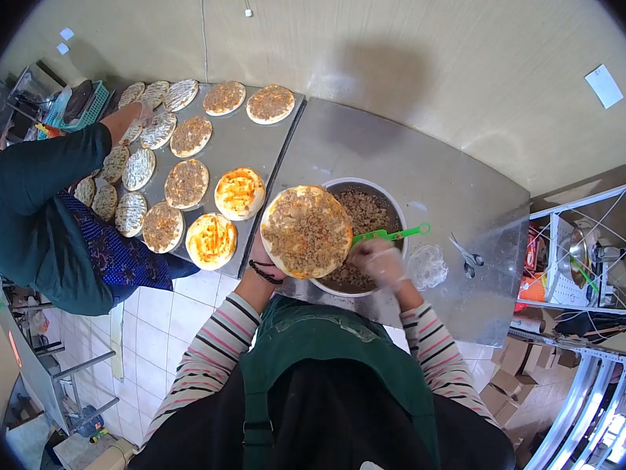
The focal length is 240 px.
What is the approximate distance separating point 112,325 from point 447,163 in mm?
2172

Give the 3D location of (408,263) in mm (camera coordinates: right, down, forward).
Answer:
(263, 76, 620)

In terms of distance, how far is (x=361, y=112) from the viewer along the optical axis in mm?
681

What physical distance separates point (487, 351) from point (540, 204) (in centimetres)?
102.1

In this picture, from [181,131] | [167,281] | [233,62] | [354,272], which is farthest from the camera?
[167,281]

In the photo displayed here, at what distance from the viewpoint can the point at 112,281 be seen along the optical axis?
1.652ft

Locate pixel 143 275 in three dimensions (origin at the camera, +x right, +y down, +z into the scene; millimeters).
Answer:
(-595, 135, 677)

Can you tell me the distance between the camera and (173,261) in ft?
3.288

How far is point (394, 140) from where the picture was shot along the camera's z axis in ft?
2.210

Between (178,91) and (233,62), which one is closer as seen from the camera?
(233,62)

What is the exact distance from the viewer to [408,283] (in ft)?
1.278

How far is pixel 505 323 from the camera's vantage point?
570mm

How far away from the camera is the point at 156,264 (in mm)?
796

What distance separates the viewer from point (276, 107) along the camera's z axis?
64.6 centimetres

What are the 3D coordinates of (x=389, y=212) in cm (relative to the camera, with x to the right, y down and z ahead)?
(17.3, -5.2, 52.6)

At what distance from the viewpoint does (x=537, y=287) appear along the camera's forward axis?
75.5 cm

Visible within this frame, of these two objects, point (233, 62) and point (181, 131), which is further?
point (181, 131)

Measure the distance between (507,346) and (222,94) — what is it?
1950 millimetres

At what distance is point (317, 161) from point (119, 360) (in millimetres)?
1940

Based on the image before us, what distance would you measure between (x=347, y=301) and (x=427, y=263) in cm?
24.8

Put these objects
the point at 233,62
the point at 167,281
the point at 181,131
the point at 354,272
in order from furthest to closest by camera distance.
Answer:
1. the point at 167,281
2. the point at 181,131
3. the point at 233,62
4. the point at 354,272

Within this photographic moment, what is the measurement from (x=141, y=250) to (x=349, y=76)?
864 mm

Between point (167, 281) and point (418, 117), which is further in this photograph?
point (167, 281)
